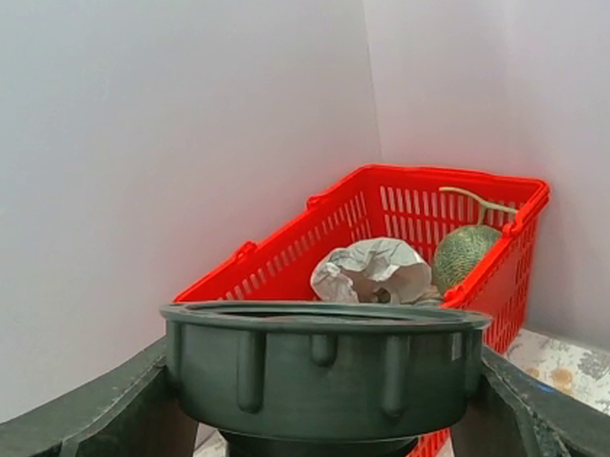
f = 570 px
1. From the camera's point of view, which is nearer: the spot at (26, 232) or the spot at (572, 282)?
spot at (26, 232)
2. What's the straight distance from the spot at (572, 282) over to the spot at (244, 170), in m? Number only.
0.511
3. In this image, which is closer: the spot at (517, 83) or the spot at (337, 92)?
spot at (517, 83)
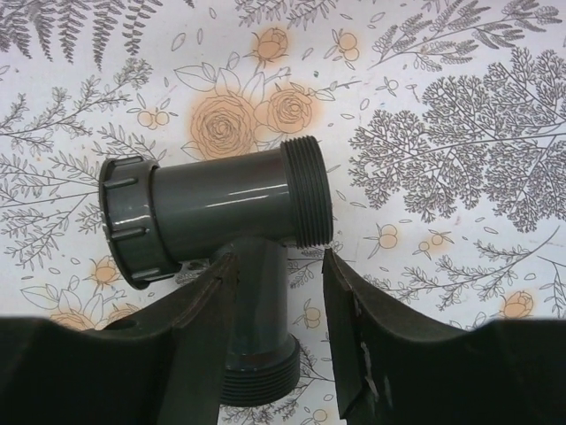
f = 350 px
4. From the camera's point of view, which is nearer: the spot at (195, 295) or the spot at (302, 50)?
spot at (195, 295)
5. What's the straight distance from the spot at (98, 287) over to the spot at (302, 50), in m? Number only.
0.194
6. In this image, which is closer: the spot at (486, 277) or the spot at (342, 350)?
spot at (342, 350)
